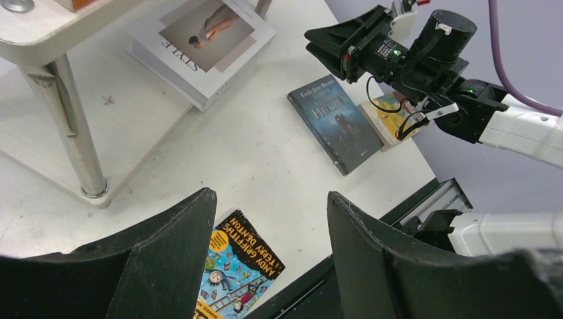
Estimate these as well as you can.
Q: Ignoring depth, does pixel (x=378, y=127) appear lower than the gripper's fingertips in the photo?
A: No.
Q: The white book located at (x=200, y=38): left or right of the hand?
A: The answer is left.
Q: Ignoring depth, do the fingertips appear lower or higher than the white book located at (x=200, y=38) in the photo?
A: The fingertips are lower in the photo.
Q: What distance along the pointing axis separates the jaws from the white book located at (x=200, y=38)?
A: That'd be 14.7 inches.
